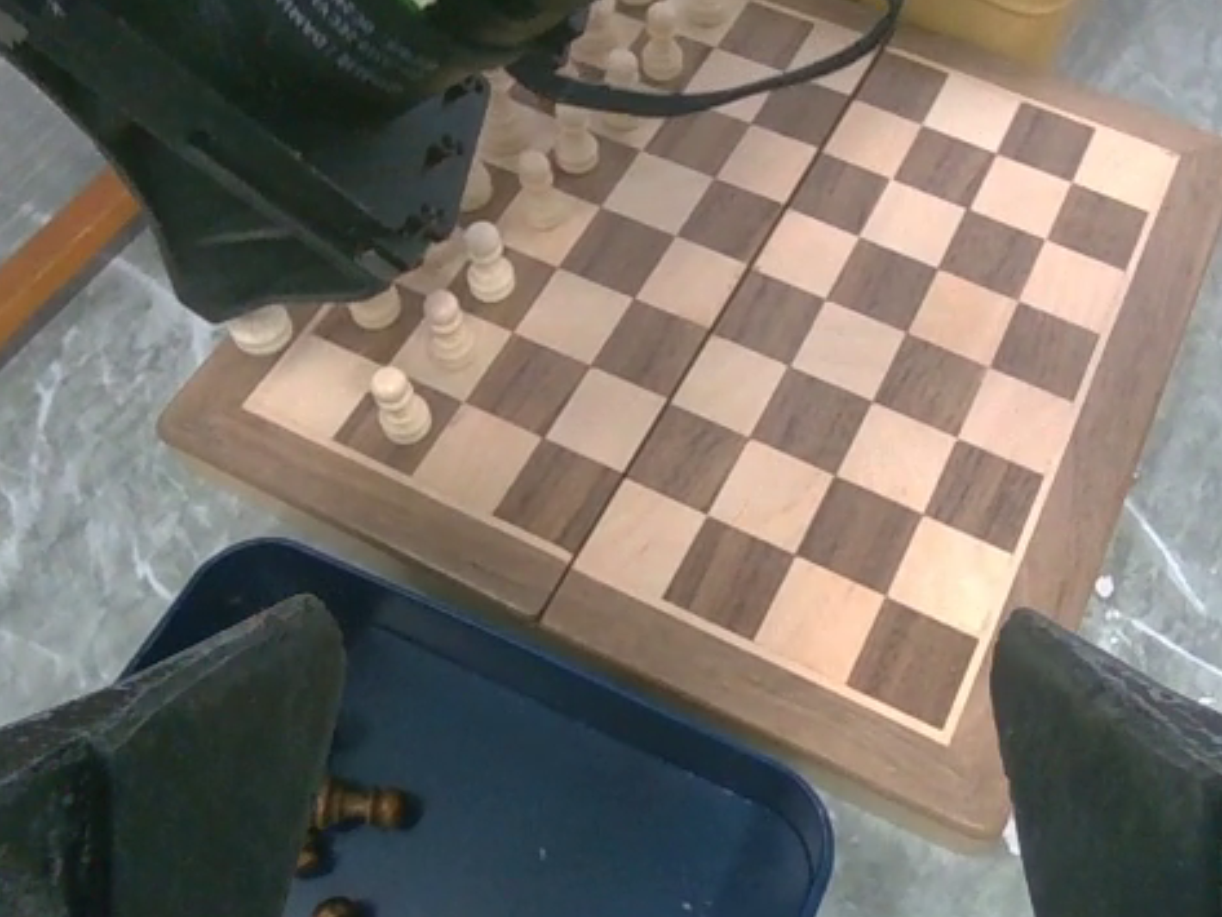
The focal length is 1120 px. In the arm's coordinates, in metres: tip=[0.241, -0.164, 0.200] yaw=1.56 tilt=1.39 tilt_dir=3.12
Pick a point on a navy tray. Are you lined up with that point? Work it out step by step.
Navy tray: pixel (592, 897)
Going straight down, the gripper lands at: (671, 875)
Gap right in the image ≈ -0.022 m
Gap up in the image ≈ -0.006 m
Image right, in the arm's axes = (cos(yaw), sin(yaw)) = (cos(1.56), sin(1.56)) = (0.011, 1.000)
Image up, in the arm's axes = (-sin(yaw), cos(yaw)) = (-1.000, 0.011)
Move = gap right * image right + gap up * image up = -0.022 * (0.011, 1.000) + (-0.006) * (-1.000, 0.011) = (0.006, -0.022) m
Target = tip + move = (0.241, -0.164) + (0.006, -0.022) = (0.247, -0.186) m
Length of the move = sqrt(0.006^2 + (-0.022)^2) = 0.023 m
Lined up (within 0.02 m)? 0.023 >= 0.02, so no
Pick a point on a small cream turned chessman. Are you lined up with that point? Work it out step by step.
Small cream turned chessman: pixel (401, 409)
Going straight down, the gripper lands at: (671, 875)
Gap right in the image ≈ -0.084 m
Gap up in the image ≈ 0.128 m
Image right, in the arm's axes = (cos(yaw), sin(yaw)) = (cos(1.56), sin(1.56)) = (0.011, 1.000)
Image up, in the arm's axes = (-sin(yaw), cos(yaw)) = (-1.000, 0.011)
Move = gap right * image right + gap up * image up = -0.084 * (0.011, 1.000) + 0.128 * (-1.000, 0.011) = (-0.129, -0.083) m
Target = tip + move = (0.241, -0.164) + (-0.129, -0.083) = (0.112, -0.247) m
Length of the move = sqrt((-0.129)^2 + (-0.083)^2) = 0.153 m
Lined up (within 0.02 m)? 0.153 >= 0.02, so no
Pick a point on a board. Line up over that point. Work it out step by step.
Board: pixel (866, 448)
Going straight down, the gripper lands at: (671, 875)
Gap right in the image ≈ 0.061 m
Gap up in the image ≈ 0.128 m
Image right, in the arm's axes = (cos(yaw), sin(yaw)) = (cos(1.56), sin(1.56)) = (0.011, 1.000)
Image up, in the arm's axes = (-sin(yaw), cos(yaw)) = (-1.000, 0.011)
Move = gap right * image right + gap up * image up = 0.061 * (0.011, 1.000) + 0.128 * (-1.000, 0.011) = (-0.127, 0.062) m
Target = tip + move = (0.241, -0.164) + (-0.127, 0.062) = (0.114, -0.102) m
Length of the move = sqrt((-0.127)^2 + 0.062^2) = 0.141 m
Lined up already (within 0.02 m)? 0.141 >= 0.02, so no
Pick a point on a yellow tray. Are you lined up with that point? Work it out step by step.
Yellow tray: pixel (1011, 9)
Going straight down, the gripper lands at: (671, 875)
Gap right in the image ≈ 0.124 m
Gap up in the image ≈ 0.311 m
Image right, in the arm's axes = (cos(yaw), sin(yaw)) = (cos(1.56), sin(1.56)) = (0.011, 1.000)
Image up, in the arm's axes = (-sin(yaw), cos(yaw)) = (-1.000, 0.011)
Move = gap right * image right + gap up * image up = 0.124 * (0.011, 1.000) + 0.311 * (-1.000, 0.011) = (-0.310, 0.127) m
Target = tip + move = (0.241, -0.164) + (-0.310, 0.127) = (-0.069, -0.037) m
Length of the move = sqrt((-0.310)^2 + 0.127^2) = 0.335 m
Lined up (within 0.02 m)? 0.335 >= 0.02, so no
